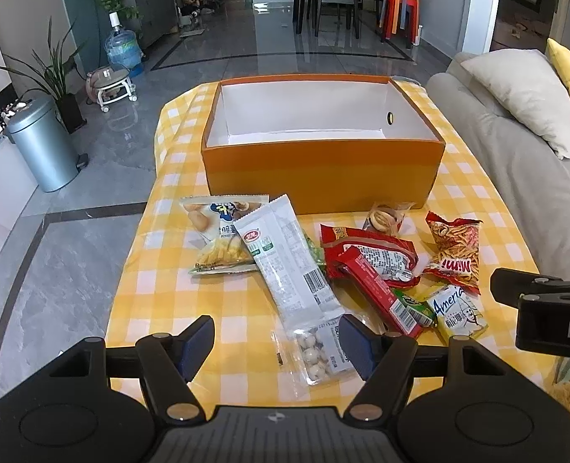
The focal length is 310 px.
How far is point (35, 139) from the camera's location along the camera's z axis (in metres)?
0.948

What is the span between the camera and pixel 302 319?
0.306 m

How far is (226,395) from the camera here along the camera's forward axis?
0.268 metres

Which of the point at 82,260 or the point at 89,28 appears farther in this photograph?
the point at 89,28

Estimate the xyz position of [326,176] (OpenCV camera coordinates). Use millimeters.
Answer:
(50, -67, 372)

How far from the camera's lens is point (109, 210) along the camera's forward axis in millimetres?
1029

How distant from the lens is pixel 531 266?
35.6cm

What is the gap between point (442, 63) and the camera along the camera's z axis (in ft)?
7.040

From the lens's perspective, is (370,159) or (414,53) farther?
(414,53)

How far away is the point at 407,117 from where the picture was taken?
0.441 meters

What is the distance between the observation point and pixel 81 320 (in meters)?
0.741

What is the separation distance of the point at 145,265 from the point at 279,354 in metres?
0.202

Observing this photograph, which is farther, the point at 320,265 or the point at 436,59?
the point at 436,59

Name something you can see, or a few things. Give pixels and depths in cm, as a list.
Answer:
- red Mimi bag (452, 252): 32.1 cm
- open orange box (321, 169): 36.4 cm
- long white packet (291, 260): 31.5 cm
- red bar (379, 290): 29.5 cm
- yellow-green America packet (458, 313): 30.4 cm
- metal bin (43, 148): 99.9 cm

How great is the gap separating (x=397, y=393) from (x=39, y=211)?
1498 millimetres

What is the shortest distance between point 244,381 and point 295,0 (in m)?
3.549

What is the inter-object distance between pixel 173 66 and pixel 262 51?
0.706 m

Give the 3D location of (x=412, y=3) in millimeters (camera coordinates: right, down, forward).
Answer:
(1117, -1997, 2011)
